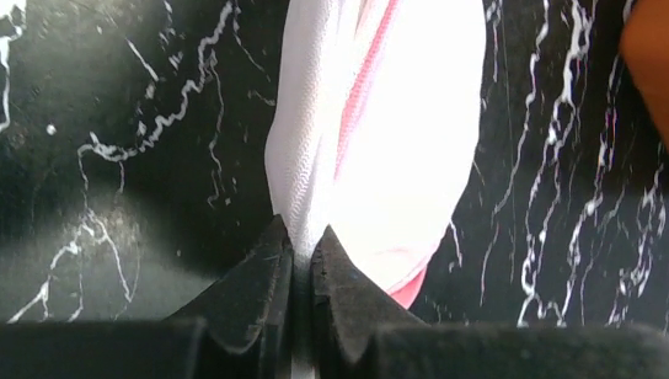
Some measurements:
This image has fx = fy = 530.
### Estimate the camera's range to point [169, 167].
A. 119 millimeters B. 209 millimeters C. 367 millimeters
B

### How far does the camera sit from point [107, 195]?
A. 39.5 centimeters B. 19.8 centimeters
B

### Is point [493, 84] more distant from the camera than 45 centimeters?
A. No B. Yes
A

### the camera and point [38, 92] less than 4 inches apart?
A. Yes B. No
B

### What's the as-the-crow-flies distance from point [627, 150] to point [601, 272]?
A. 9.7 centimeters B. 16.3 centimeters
A

